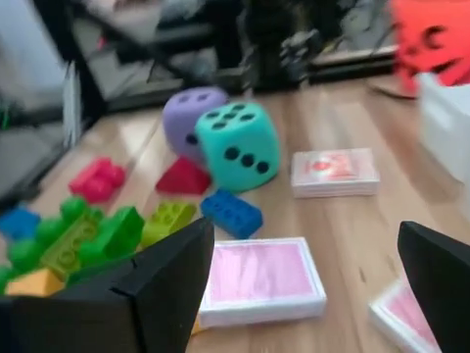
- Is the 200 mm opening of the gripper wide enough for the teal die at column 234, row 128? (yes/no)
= Yes.
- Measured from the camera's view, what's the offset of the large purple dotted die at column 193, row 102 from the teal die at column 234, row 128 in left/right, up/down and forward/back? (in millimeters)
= 66 to the left, then 48 up, then 85 forward
